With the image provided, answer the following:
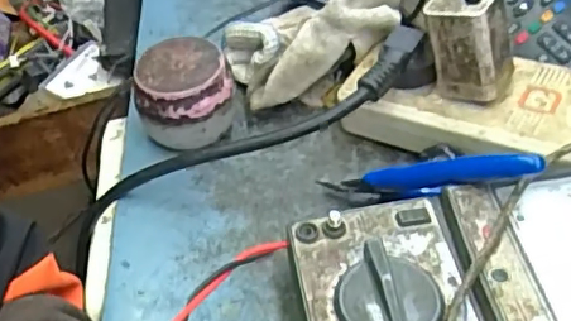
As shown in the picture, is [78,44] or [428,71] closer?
[428,71]

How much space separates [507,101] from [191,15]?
0.867 ft

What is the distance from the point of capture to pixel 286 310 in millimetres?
362

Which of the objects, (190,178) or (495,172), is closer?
(495,172)

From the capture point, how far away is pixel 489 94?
0.398 metres

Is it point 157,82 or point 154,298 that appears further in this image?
point 157,82

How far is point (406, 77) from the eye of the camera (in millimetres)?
418

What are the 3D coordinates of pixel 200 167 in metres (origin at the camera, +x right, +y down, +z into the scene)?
(-0.052, 0.004, 0.435)

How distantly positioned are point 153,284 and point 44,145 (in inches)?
14.09

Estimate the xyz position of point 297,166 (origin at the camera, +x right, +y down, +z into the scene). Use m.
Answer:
(0.007, 0.003, 0.438)

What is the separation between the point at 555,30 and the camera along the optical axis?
451mm

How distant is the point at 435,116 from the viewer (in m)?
0.409

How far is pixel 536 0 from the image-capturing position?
0.460 metres

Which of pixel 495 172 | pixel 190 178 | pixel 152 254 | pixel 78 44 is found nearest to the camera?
pixel 495 172

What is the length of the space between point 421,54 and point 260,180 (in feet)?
0.386

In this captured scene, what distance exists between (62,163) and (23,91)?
0.124 m

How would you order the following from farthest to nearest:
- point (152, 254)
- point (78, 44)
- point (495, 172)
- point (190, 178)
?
point (78, 44)
point (190, 178)
point (152, 254)
point (495, 172)

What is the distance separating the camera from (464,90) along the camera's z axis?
40.5 cm

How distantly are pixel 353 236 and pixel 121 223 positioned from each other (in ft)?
0.478

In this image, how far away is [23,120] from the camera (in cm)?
66.9

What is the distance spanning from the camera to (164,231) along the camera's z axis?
403 mm

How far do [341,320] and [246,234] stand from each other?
0.102 m

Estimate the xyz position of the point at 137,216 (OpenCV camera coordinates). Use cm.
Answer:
(-8.8, 3.3, 41.6)
